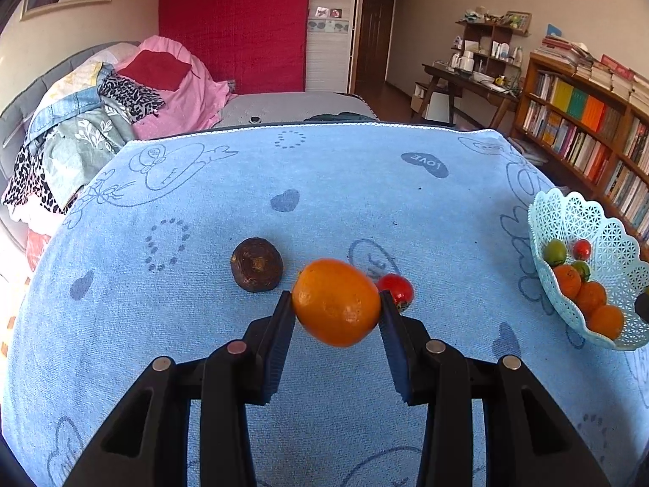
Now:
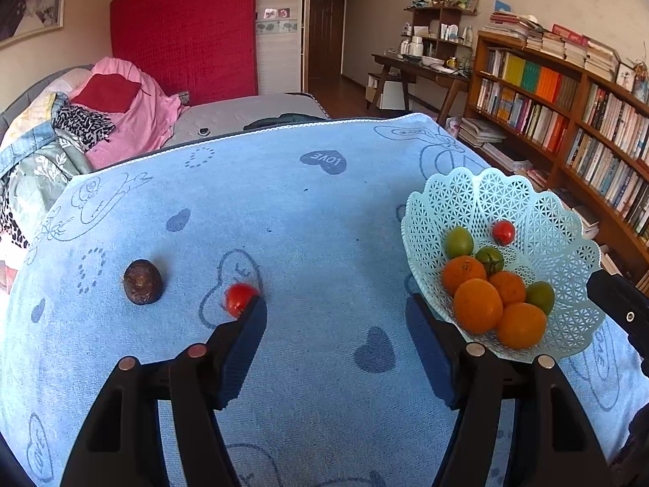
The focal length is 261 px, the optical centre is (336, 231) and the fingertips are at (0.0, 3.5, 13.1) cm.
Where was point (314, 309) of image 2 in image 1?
[453, 304]
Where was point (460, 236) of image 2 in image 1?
[558, 247]
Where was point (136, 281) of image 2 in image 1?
[252, 263]
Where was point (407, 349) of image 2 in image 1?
[527, 343]
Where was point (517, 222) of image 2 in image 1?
[591, 242]
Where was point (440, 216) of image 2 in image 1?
[540, 229]
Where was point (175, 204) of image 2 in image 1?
[278, 182]
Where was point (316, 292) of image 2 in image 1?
[453, 289]
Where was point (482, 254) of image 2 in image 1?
[576, 266]
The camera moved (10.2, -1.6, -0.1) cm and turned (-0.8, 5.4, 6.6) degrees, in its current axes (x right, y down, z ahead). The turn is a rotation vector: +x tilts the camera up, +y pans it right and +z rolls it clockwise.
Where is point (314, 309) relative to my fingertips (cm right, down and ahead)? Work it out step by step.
In image 1: (453, 304)
Lens distortion: too large to triangulate
Depth ≈ 20.3 cm
Right of the camera ≈ -1.8 cm
Down from the camera ≈ 6.3 cm
From the fingertips = (right, down, depth) − fingertips = (-1.8, 6.3, 20.3) − (0.0, 3.5, 13.1) = (-1.8, 2.8, 7.2) cm
Would the fingertips close on that exact spot? no
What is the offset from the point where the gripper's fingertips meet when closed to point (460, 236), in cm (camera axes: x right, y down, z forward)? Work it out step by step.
In image 1: (558, 247)
Lens distortion: too large to triangulate
Depth ≈ 22.8 cm
Right of the camera ≈ 11.8 cm
Down from the camera ≈ 0.5 cm
From the fingertips = (right, down, depth) − fingertips = (11.8, 0.5, 22.8) − (0.0, 3.5, 13.1) = (11.8, -3.0, 9.7) cm
Would the fingertips close on that exact spot? no
